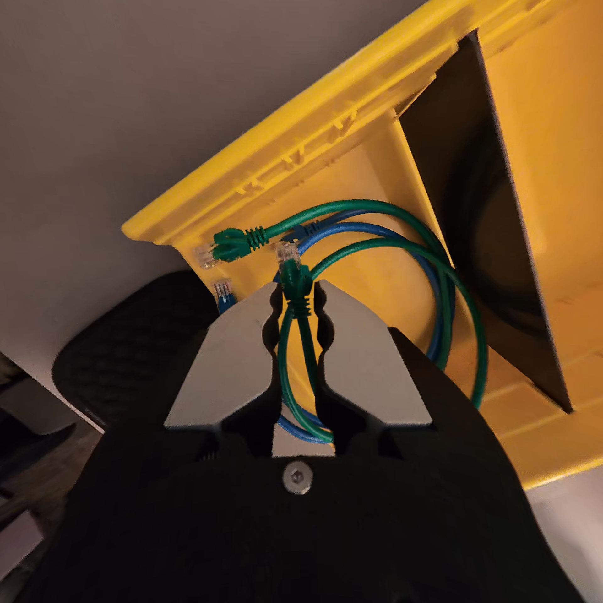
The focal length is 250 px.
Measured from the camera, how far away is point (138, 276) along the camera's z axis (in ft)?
0.651

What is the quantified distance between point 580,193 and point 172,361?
0.896ft

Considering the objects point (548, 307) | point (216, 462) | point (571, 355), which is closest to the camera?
point (216, 462)

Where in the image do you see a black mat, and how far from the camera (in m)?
(130, 342), 0.199 m

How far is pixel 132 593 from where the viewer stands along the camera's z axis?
1.47 inches

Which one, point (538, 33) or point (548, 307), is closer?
point (538, 33)

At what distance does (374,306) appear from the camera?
0.207 metres

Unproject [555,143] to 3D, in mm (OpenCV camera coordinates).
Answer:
(167, -104, 166)

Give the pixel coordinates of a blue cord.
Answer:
(437, 293)

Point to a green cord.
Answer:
(295, 290)

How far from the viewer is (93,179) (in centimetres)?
17.3

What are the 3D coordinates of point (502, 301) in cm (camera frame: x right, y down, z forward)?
(12.1, 0.0, 15.1)

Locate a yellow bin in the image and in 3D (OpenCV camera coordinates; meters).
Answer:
(538, 195), at (0.166, -0.074, 0.178)

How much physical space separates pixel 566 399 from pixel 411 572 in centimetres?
17.0

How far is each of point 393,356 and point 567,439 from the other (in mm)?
143

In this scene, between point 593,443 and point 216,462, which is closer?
point 216,462

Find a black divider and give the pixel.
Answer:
(489, 228)

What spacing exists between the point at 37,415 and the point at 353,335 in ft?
1.827

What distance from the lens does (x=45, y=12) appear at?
14.1 centimetres

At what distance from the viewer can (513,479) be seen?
0.176 ft

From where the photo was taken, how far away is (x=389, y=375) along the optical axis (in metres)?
0.077

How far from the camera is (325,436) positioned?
0.168 m
